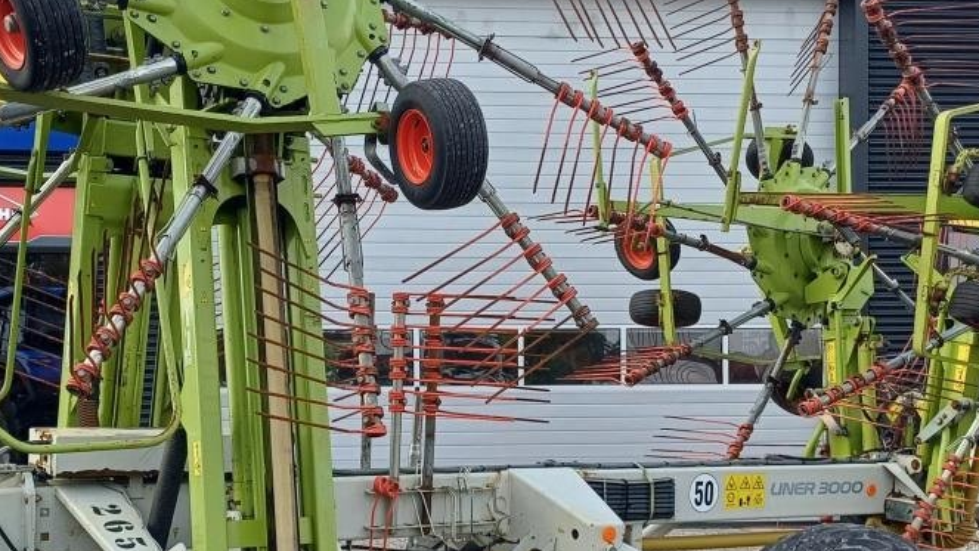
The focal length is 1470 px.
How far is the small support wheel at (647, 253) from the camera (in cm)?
702.7
